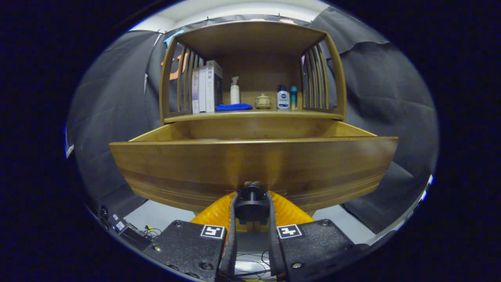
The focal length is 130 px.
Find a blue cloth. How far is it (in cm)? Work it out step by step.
Location: (235, 107)
Endpoints: (216, 107), (251, 106)
Size in pixels = √((251 - 216)² + (107 - 106)²) = 35 px
Real size ≈ 14.2 cm
Distance from the camera = focal length × real size / size in pixels = 130 × 14.2 / 35 = 52.7 cm
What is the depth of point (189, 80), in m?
0.408
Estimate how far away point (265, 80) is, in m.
0.563
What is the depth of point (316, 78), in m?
0.407
